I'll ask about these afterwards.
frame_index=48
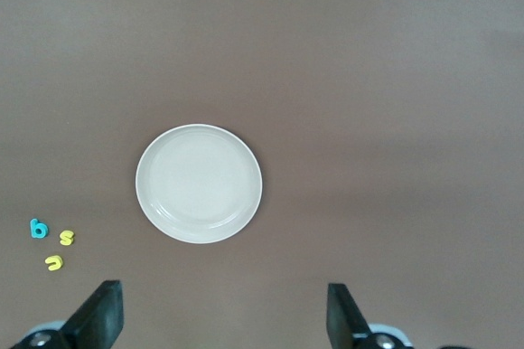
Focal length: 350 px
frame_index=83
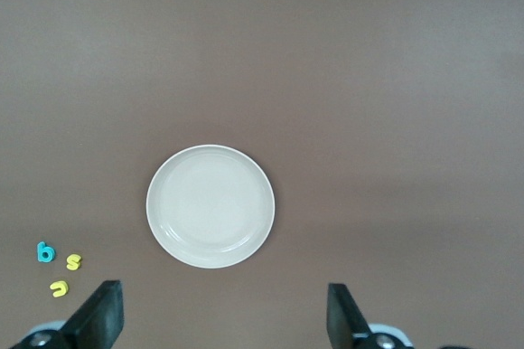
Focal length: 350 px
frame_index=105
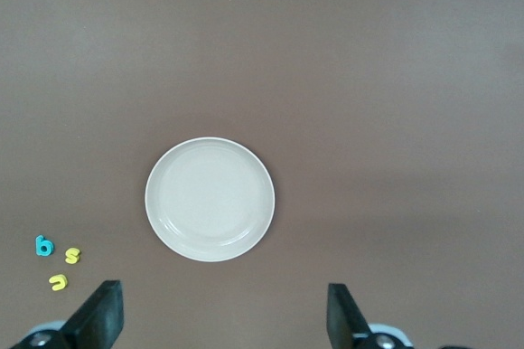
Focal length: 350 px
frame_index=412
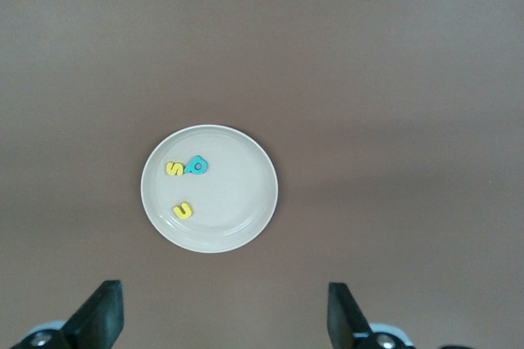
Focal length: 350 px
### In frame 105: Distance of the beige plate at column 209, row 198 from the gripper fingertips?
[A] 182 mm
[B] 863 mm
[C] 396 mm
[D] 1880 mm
C

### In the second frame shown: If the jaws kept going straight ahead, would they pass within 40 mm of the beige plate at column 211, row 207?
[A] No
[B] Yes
A

